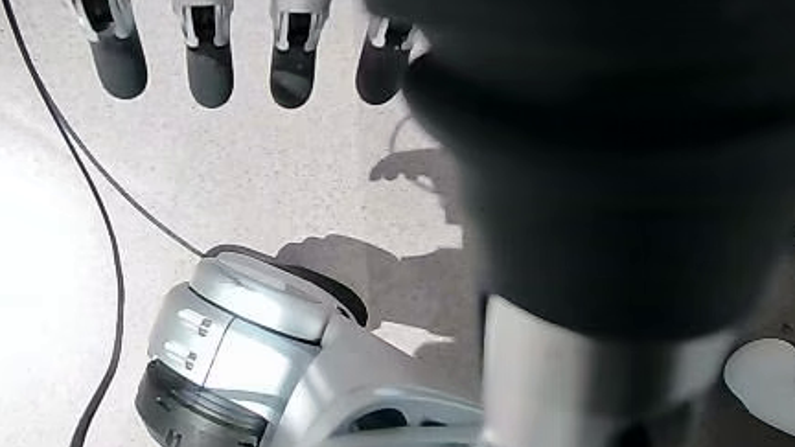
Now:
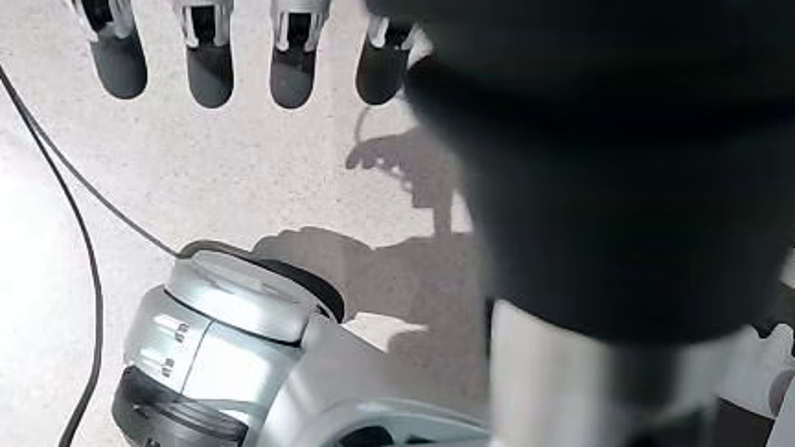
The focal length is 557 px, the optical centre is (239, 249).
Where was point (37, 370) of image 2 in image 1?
[63, 367]
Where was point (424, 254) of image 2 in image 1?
[450, 265]
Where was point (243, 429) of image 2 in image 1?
[263, 424]
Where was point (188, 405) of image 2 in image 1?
[209, 398]
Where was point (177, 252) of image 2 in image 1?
[202, 253]
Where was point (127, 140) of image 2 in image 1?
[156, 145]
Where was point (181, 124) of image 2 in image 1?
[207, 130]
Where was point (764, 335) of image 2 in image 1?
out of view
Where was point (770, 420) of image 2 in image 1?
out of view
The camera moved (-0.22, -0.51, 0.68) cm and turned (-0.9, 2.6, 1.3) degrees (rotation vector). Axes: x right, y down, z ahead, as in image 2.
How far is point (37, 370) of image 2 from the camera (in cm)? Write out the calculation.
Same point in image 1: (63, 367)
Lens distortion: small
Without the rotation = (63, 367) rotated by (0.9, -2.6, -1.3) degrees = (38, 364)
Shift in y = 364 − 370 = -6 px, too small to triangulate
Estimated depth ≈ 57.2 cm
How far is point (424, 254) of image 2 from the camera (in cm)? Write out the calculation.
Same point in image 1: (450, 265)
Lens distortion: small
Without the rotation = (450, 265) rotated by (0.9, -2.6, -1.3) degrees = (422, 252)
Shift in x = 422 − 424 = -2 px, too small to triangulate
Estimated depth ≈ 60.4 cm
